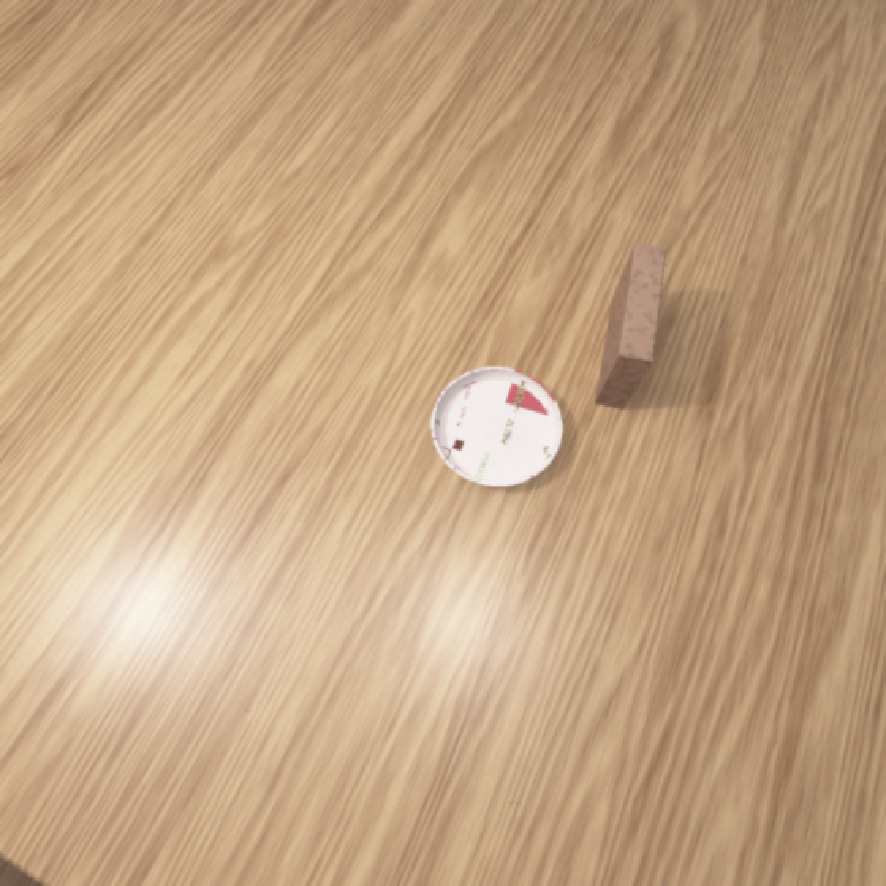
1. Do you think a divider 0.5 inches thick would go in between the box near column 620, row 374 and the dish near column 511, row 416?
yes
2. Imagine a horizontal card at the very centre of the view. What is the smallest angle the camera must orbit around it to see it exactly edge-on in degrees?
67 degrees
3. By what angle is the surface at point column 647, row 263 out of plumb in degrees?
90 degrees
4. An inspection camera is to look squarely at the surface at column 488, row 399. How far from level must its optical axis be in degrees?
90 degrees
